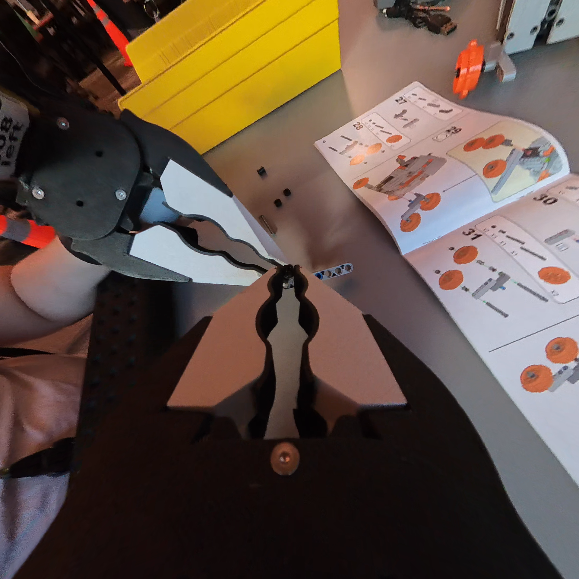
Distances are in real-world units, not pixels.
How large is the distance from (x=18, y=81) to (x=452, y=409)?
3583 mm

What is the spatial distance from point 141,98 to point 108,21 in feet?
16.338

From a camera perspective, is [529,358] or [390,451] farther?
[529,358]

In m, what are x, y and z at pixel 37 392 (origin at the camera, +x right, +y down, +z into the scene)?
(-0.266, 0.109, 0.257)

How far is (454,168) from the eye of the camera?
18.7cm

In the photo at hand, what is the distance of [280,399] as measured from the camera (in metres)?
0.178

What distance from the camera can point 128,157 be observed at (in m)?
0.138

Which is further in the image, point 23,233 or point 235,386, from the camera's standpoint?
point 23,233

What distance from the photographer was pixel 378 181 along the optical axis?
0.219 metres

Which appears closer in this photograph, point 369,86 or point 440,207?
point 440,207

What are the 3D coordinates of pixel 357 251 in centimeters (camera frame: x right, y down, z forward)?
(5.8, -3.3, 20.7)

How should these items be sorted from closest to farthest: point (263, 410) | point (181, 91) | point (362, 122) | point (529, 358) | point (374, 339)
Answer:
point (374, 339) < point (529, 358) < point (263, 410) < point (362, 122) < point (181, 91)

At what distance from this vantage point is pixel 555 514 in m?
0.113

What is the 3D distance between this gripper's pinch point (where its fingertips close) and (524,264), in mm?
151

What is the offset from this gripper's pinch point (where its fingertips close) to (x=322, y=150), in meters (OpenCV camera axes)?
(0.039, -0.142, 0.118)

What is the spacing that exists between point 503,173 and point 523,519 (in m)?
0.206

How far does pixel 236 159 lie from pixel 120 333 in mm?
256

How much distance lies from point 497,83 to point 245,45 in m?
0.263

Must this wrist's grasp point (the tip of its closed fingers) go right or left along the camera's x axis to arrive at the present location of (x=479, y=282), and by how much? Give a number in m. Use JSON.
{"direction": "right", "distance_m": 0.126}

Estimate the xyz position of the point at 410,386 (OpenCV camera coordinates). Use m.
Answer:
(0.034, 0.027, 0.069)

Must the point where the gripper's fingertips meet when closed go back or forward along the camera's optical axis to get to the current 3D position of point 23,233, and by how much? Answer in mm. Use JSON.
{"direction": "forward", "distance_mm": 720}

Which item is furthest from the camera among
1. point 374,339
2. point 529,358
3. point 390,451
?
point 529,358

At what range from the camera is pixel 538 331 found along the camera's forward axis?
0.460 ft

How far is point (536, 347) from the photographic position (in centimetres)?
13.8

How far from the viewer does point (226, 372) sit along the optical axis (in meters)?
0.073

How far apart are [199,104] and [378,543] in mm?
406

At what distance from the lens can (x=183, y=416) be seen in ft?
0.203
